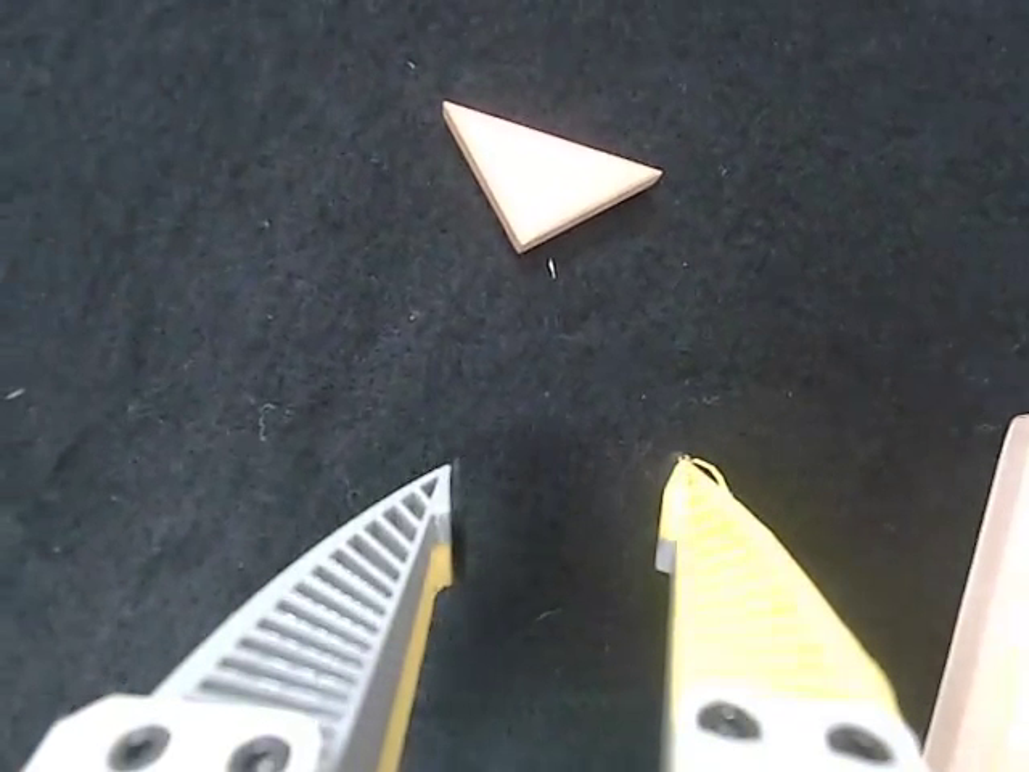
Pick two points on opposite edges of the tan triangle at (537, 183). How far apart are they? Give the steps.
Real size ≈ 2.7 cm
Edge pixels: (516, 250), (553, 135)
Apparent size = √((553 − 516)² + (250 − 135)²) = 121 px
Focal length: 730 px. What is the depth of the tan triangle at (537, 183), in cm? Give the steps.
Depth = focal length × real size ÷ apparent size = 730 × 2.7 ÷ 121 = 16.3 cm
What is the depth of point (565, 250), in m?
0.164
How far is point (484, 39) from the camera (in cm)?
16.8
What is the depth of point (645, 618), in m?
0.156
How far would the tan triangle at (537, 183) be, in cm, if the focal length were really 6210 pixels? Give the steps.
Depth = focal length × real size ÷ apparent size = 6210 × 2.7 ÷ 121 = 138.6 cm
